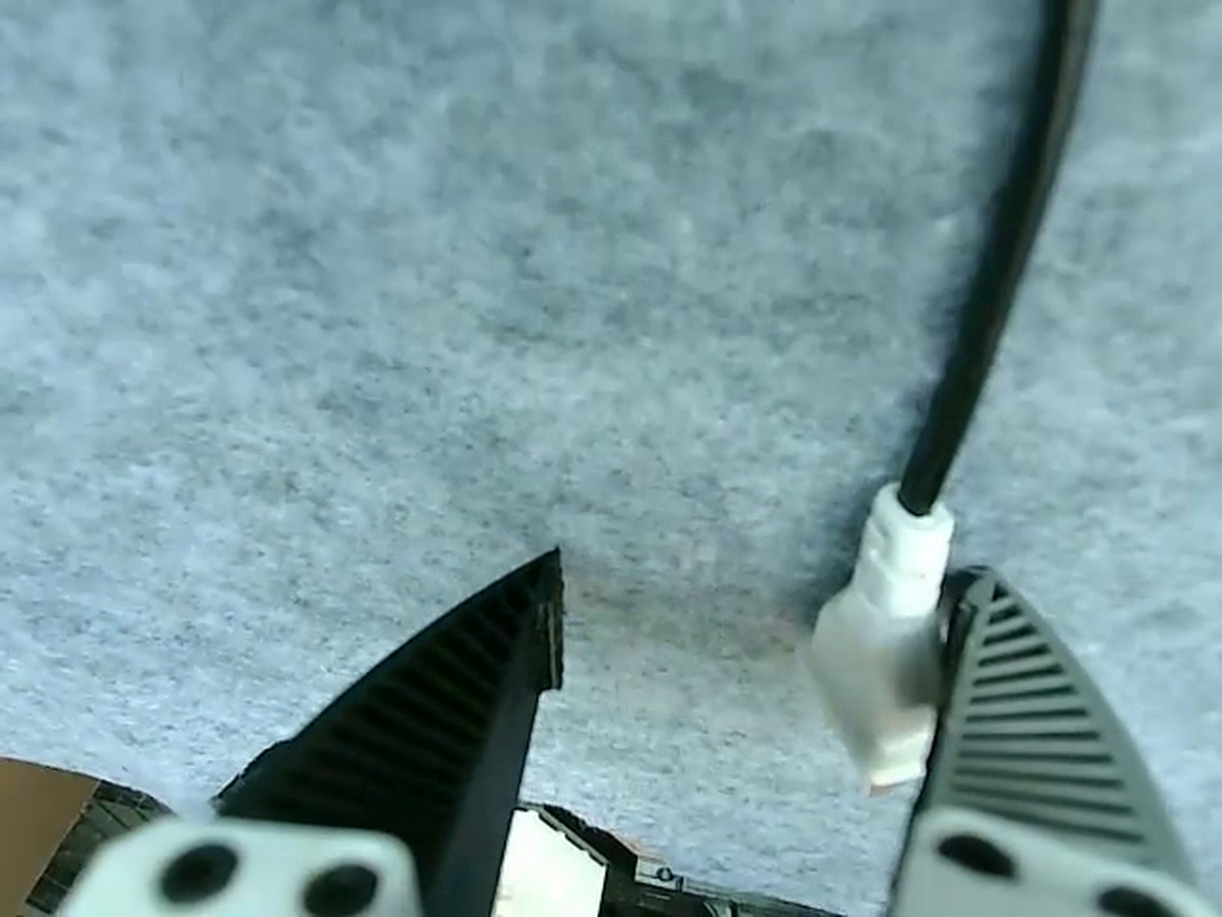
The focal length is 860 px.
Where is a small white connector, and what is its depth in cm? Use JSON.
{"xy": [871, 650], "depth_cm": 11.4}
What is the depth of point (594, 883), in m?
0.245
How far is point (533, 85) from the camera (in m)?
0.071
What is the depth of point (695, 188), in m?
0.076
